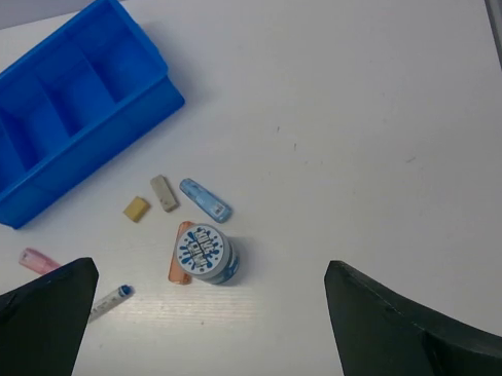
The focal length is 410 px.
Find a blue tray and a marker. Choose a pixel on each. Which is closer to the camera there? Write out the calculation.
Blue tray: at (90, 89), depth: about 66.1 cm
Marker: at (122, 293), depth: about 54.2 cm
Comparison: 54.2 < 66.1
Closer: marker
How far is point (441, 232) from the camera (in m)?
0.474
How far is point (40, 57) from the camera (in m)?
0.620
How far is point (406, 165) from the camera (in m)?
0.504
